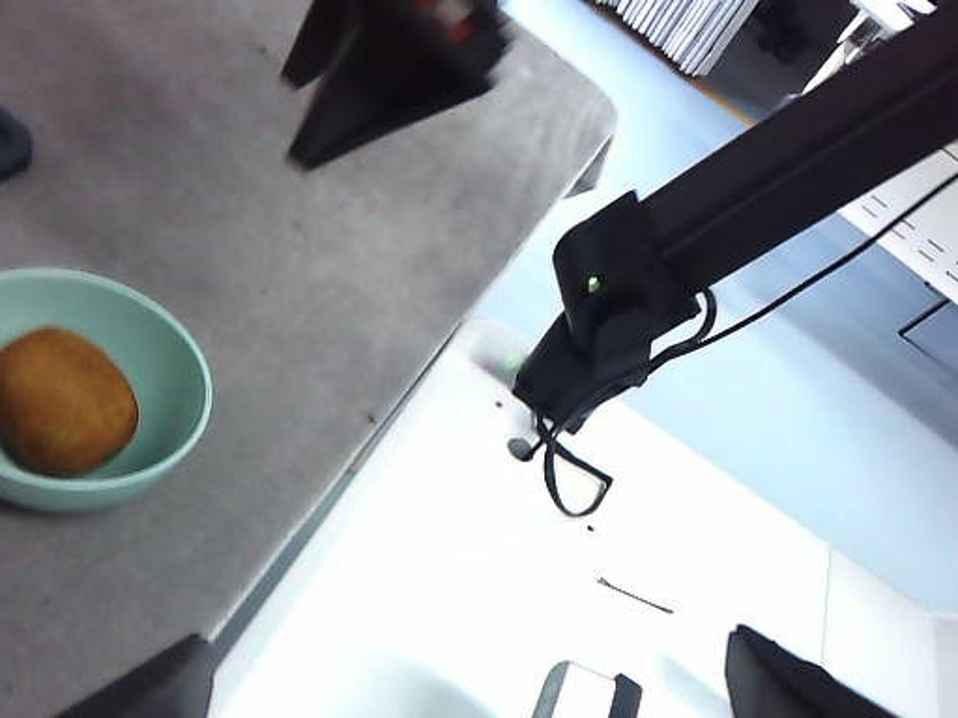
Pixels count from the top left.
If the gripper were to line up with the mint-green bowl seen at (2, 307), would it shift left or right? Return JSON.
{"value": "left"}
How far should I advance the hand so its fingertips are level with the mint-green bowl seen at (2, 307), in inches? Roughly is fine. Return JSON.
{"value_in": 12}
